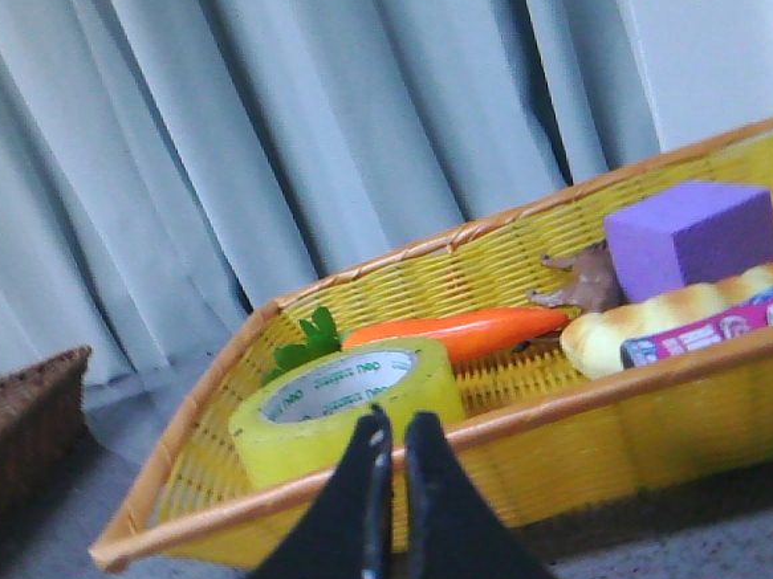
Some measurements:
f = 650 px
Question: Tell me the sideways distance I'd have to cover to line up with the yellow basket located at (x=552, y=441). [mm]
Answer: 56 millimeters right.

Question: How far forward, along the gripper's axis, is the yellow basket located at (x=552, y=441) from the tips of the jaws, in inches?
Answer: Around 3.4 inches.

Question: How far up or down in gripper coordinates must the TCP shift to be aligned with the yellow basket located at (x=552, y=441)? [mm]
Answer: 56 millimeters down.

